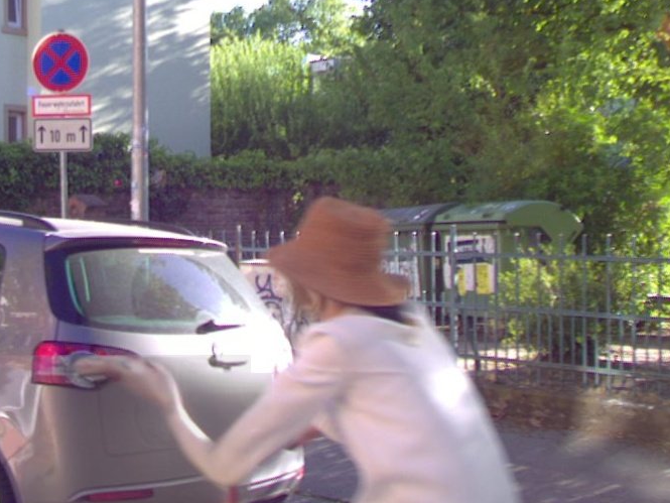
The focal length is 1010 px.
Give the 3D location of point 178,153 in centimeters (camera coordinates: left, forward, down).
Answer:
(336, 2120, -204)

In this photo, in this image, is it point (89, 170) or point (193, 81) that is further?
point (193, 81)

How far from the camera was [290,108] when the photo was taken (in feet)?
95.2

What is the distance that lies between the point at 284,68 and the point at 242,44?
1848mm

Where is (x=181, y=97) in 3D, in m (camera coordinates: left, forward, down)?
(4.02, 25.95, -3.93)

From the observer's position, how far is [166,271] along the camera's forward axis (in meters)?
4.35

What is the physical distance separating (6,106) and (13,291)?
19148mm

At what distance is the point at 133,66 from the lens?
30.0 feet

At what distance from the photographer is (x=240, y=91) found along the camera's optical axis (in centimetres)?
2894

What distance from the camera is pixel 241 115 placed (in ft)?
96.4

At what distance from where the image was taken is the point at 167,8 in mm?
25463

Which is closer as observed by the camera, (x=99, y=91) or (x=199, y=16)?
(x=99, y=91)

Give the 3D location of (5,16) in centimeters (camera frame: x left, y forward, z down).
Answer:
(745, 2172, -518)

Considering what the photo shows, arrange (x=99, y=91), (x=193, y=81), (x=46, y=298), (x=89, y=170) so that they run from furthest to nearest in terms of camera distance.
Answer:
(x=193, y=81), (x=99, y=91), (x=89, y=170), (x=46, y=298)

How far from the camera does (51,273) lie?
3985 millimetres

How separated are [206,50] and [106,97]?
13.0 ft

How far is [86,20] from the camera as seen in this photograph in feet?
75.9

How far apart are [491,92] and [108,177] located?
7.93 meters

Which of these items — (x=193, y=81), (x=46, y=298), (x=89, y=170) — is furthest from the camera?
(x=193, y=81)

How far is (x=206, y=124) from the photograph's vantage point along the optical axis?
26765 mm

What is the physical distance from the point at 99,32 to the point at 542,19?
10474 mm

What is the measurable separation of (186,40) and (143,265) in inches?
897
